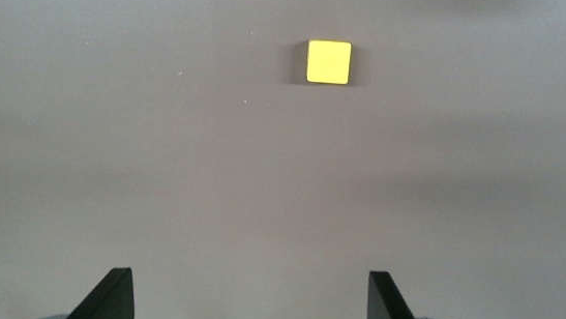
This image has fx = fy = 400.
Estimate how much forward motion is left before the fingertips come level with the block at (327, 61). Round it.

34 cm

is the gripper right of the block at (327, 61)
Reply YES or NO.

NO

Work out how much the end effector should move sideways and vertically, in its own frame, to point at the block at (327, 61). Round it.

7 cm to the right and 11 cm up

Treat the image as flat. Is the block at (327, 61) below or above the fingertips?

above

